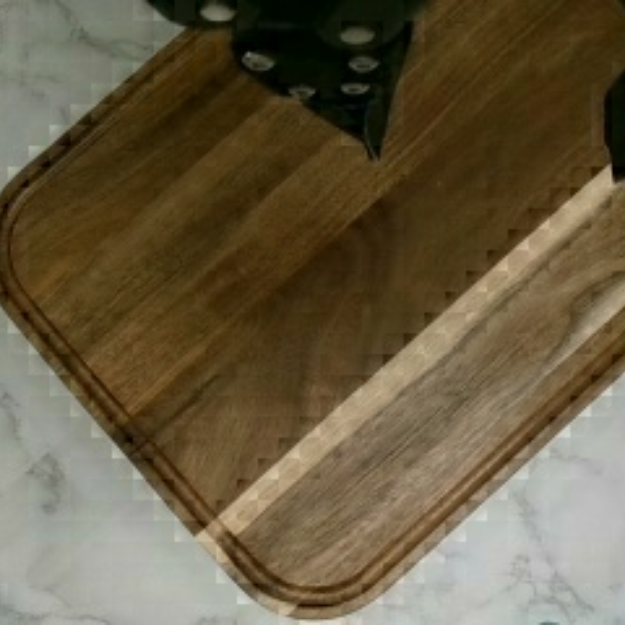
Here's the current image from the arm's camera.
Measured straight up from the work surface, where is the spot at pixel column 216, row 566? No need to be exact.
Around 0 cm.
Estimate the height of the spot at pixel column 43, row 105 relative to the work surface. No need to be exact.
Around 0 cm.
